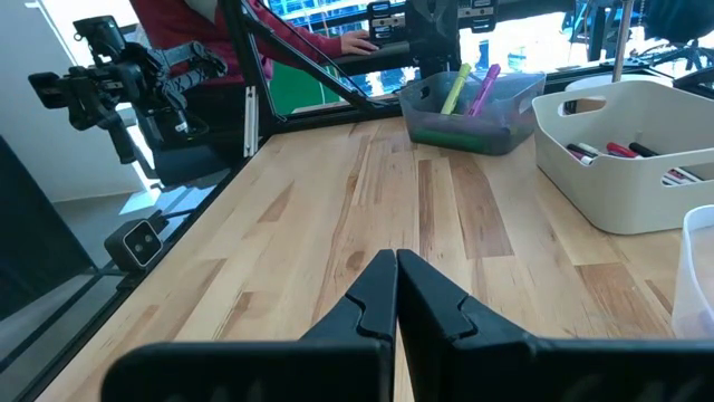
Q1. How far from pixel (41, 146) is pixel (412, 324) (m)?
A1. 2.919

Q2. How far from pixel (515, 181) is pixel (643, 145) (m)?
A2. 0.158

Q3. How far from pixel (208, 74) is pixel (621, 290) (m)?
A3. 0.877

Q4. What's the z-distance of pixel (643, 145) from the camera (m)?
A4. 0.433

Q5. Depth of pixel (621, 290) from the viewer (m)?
A5. 0.277

